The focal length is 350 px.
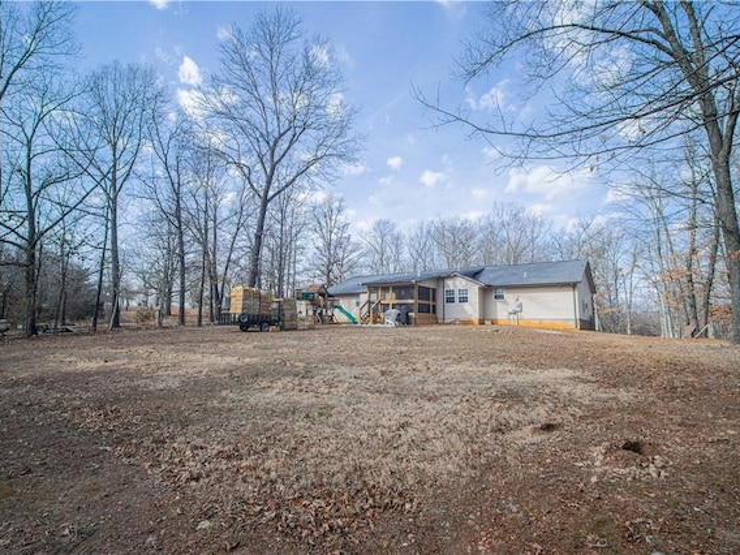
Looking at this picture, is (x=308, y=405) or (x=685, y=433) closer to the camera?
(x=685, y=433)

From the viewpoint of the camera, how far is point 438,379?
5.75m

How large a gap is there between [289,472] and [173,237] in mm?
29251

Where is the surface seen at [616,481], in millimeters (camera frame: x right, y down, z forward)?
(1761, 1458, 2555)

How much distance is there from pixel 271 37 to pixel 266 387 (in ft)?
75.4

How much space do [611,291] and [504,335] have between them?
24.5 metres

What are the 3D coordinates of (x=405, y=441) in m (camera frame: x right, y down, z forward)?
(0.34, 1.55, 3.37)

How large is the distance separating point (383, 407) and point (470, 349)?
5.50 metres

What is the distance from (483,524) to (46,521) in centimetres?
280

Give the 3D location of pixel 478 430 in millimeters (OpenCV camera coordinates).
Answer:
(1087, 1535, 3567)

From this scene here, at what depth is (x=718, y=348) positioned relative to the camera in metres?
7.74

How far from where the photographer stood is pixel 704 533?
6.46 ft

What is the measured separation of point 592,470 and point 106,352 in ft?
35.3

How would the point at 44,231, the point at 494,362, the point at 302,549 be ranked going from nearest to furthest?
the point at 302,549 < the point at 494,362 < the point at 44,231

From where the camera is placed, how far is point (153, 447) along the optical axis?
11.0 ft

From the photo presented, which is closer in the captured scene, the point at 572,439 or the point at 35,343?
the point at 572,439

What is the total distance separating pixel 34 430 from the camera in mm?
3835

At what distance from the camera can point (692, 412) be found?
3778mm

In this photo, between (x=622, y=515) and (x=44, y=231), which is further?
(x=44, y=231)

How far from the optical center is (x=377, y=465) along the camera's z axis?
116 inches

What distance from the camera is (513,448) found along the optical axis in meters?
3.16

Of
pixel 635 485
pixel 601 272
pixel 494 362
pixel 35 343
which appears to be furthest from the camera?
pixel 601 272

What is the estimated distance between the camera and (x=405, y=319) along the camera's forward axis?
22.2m
